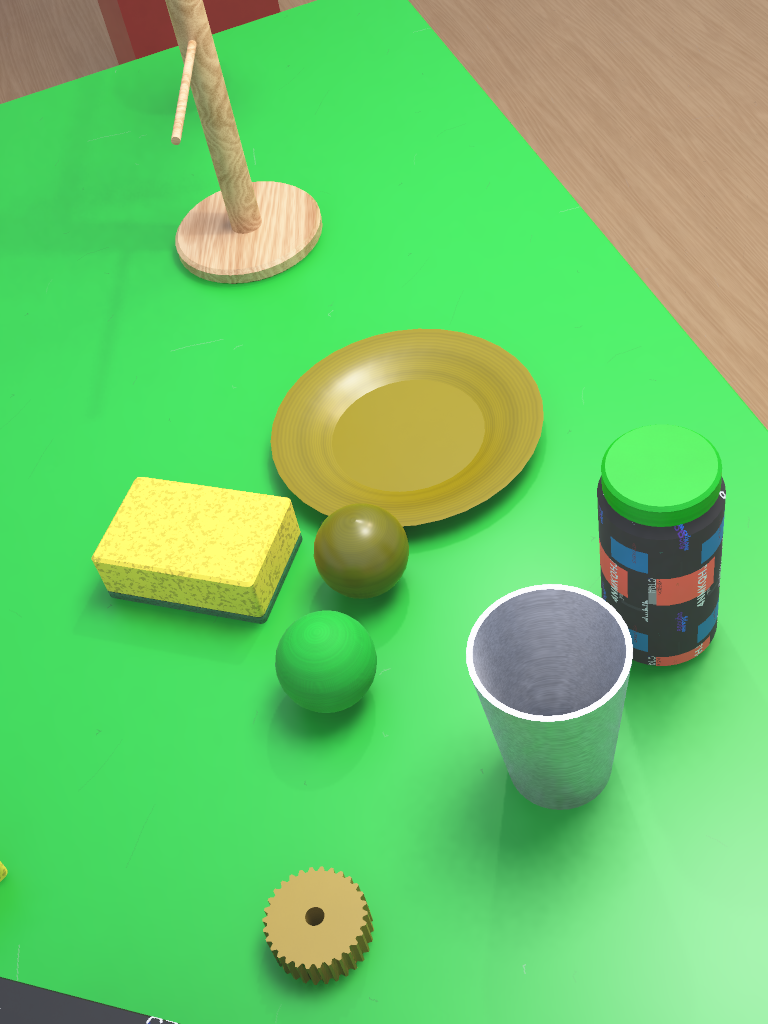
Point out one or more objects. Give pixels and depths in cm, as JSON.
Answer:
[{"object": "ball", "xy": [326, 661], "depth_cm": 70.9}, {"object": "jar", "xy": [662, 539], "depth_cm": 64.6}]

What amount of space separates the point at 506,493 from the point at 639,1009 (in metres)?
0.33

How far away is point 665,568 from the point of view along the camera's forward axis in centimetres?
66.3

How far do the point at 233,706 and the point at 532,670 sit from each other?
182mm

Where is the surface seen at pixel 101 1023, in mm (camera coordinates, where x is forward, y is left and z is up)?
(579, 124, -224)

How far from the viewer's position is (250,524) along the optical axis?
2.615 feet

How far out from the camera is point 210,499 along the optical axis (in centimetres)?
81.6

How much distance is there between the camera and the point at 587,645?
2.189 feet

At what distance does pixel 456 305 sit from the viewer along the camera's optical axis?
0.96 m

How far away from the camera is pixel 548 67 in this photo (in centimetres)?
227.2

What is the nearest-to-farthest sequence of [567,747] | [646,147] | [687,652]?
1. [567,747]
2. [687,652]
3. [646,147]

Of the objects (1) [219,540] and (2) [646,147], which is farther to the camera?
(2) [646,147]

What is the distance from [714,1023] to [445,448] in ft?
1.29

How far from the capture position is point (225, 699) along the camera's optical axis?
76.5 centimetres

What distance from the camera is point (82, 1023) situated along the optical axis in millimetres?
580

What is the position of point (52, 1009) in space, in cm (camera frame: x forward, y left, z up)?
(58.6, 14.7, -22.1)

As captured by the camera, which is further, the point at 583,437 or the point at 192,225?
the point at 192,225

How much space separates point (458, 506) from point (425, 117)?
0.45 m
